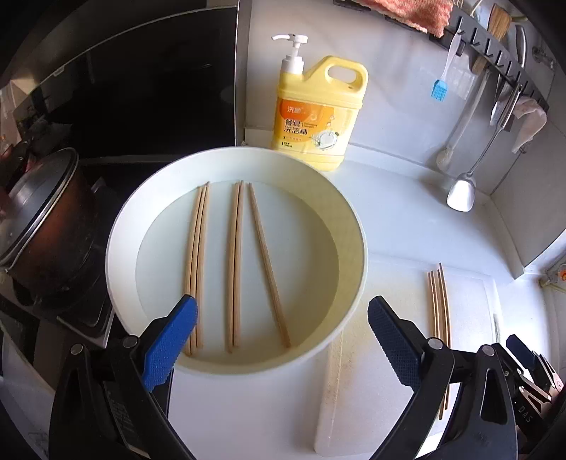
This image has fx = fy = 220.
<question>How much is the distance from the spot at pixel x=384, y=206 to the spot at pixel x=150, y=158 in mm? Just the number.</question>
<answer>491</answer>
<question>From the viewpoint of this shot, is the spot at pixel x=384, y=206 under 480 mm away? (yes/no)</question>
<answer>yes</answer>
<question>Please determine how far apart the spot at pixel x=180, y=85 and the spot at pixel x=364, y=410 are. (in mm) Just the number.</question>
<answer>528</answer>
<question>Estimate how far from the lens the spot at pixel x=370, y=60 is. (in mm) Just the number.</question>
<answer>272</answer>
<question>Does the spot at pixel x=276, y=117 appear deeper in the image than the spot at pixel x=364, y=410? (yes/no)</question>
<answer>yes</answer>
